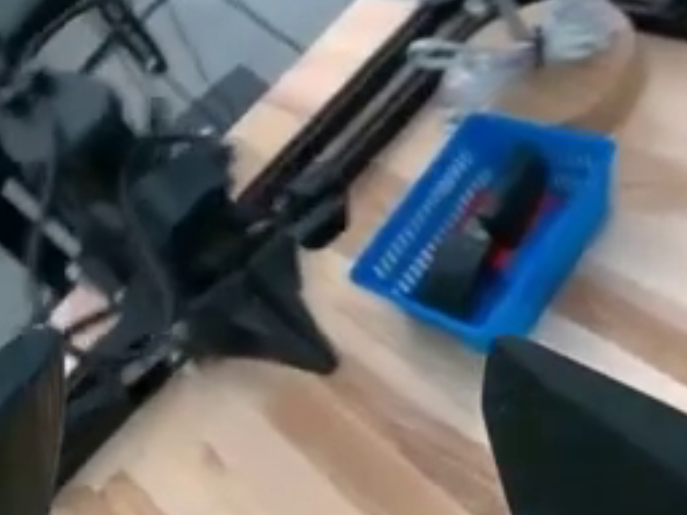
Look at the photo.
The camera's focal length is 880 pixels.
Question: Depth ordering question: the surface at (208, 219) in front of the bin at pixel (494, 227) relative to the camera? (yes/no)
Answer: yes

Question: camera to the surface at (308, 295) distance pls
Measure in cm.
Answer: 69.2 centimetres

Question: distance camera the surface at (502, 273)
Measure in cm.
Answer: 58.8 centimetres

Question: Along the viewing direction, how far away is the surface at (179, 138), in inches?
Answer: 19.5 inches

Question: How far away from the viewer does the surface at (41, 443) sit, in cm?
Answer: 9.1 centimetres

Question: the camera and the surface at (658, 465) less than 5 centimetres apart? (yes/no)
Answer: no

